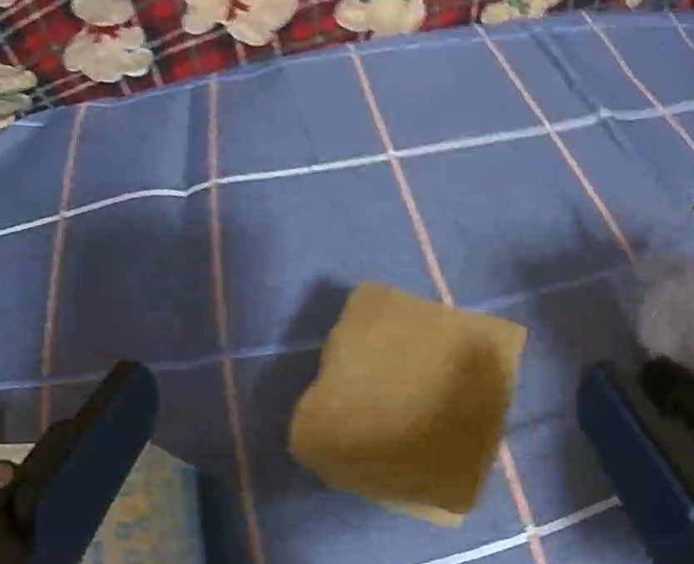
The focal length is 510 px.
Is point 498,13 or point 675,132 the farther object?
point 498,13

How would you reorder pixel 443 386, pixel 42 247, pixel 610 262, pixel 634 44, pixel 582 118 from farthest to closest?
pixel 634 44 → pixel 582 118 → pixel 42 247 → pixel 610 262 → pixel 443 386

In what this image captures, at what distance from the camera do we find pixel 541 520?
0.156 meters

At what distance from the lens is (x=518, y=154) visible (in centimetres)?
24.6

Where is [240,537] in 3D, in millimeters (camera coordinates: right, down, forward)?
(-37, 90, 158)

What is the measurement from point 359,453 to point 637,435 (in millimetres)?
78

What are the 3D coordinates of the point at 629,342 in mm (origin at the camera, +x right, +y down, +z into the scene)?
(116, 28, 186)

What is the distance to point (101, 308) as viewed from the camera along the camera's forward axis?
0.699ft

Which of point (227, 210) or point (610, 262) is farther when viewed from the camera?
point (227, 210)

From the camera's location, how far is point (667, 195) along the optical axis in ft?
0.732

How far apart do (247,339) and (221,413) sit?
0.106 feet

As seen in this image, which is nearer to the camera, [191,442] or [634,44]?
[191,442]

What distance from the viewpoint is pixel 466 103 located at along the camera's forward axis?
26.9 centimetres

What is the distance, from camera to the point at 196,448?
177 millimetres

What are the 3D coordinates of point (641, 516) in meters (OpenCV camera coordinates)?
(0.053, 0.045, 0.076)

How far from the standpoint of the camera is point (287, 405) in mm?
184

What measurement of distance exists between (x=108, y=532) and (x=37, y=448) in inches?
1.98

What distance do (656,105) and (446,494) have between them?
0.268m

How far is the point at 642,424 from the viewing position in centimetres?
8.2

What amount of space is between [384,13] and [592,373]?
28.0cm

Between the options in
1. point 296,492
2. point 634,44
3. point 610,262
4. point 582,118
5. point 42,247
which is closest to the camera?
point 296,492

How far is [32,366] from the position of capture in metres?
0.199

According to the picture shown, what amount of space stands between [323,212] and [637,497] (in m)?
0.184
